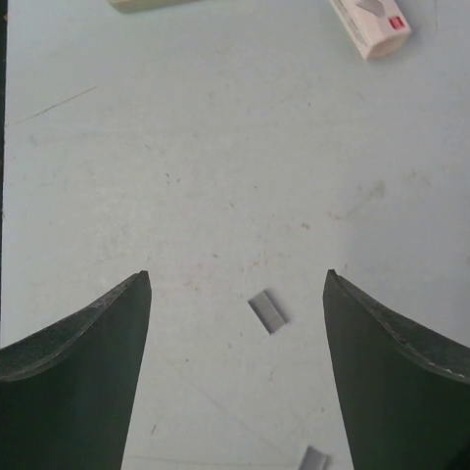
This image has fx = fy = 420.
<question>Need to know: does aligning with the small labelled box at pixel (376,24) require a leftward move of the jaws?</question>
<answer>no</answer>
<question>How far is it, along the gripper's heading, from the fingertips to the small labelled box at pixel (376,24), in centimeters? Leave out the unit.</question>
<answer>18.1</answer>
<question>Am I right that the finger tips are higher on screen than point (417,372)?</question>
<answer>yes</answer>
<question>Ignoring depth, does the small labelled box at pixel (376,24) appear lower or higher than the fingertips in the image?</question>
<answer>higher</answer>
